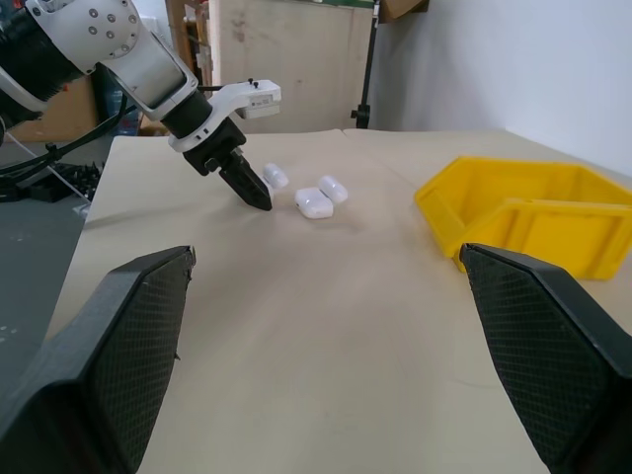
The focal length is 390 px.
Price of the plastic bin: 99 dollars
What distance separates the yellow bin at <533, 211> from the camera?
Answer:
34.3cm
is the surface at <515, 392> nearer to camera compared to the surface at <68, 15>
Answer:
Yes
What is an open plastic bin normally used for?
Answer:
Holding or sorting small items
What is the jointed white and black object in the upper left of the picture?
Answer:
A robot arm
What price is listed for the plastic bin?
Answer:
99 dollars
camera to the surface at <104, 227> distance pls
Answer:
40.3cm
Guess how far the surface at <87, 59> is from the lens.
Answer:
31.0cm
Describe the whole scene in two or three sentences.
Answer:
A pale tabletop holds a few small white objects and a yellow plastic bin on the right. A white and black robot arm reaches in from the upper left toward the white objects, while two dark gripper fingers frame the bottom corners. Behind the table are a pale wall and some boards and boxes.
